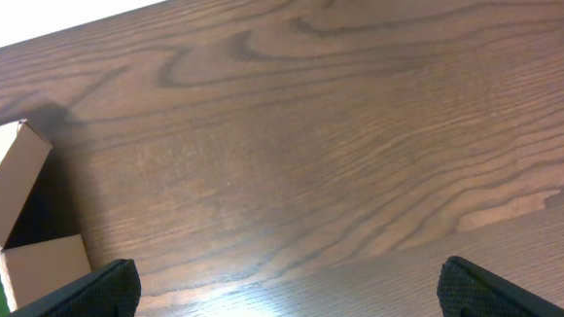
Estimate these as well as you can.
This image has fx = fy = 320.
1. left or right of the jaws: the lid at 14,149
Reply in plain English.
The answer is left.
